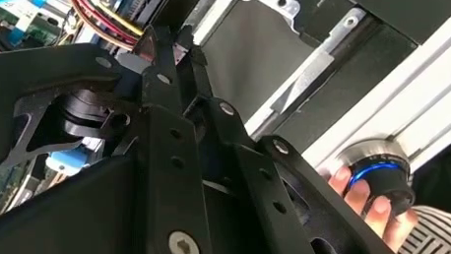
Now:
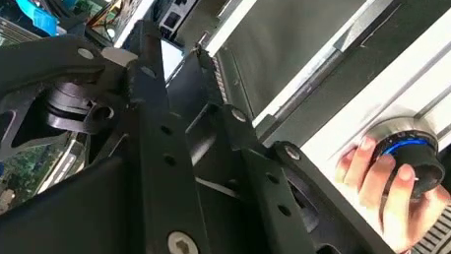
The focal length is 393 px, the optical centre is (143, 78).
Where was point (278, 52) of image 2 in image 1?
[231, 91]
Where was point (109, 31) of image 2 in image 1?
hidden
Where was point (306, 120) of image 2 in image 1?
hidden
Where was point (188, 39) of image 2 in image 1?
hidden
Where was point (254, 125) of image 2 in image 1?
hidden
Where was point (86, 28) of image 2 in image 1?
hidden
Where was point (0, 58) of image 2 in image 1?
on the gripper
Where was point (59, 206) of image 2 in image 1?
on the gripper
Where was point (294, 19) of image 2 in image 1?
[248, 57]
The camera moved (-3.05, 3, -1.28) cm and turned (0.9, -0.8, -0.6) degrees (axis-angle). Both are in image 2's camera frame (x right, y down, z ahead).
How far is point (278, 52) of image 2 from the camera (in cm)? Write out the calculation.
Match in image 1: (231, 91)
Lens distortion: small
Without the rotation = (231, 91) rotated by (-0.9, 0.8, 0.6) degrees = (237, 98)
Shift in y = 98 - 52 = 46 px
Pixels from centre = 98 - 78 = 20 px
Depth = (focal length * move down - pixels from centre * move ahead) / shift = (393 * 3 - 20 * (-1.28)) / 46 = (1179 - (-25.6)) / 46 = 1204.6 / 46 = 26.2 cm
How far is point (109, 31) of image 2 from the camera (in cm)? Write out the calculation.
Match in image 1: hidden, so can't triangulate
Depth ≈ 28.2 cm
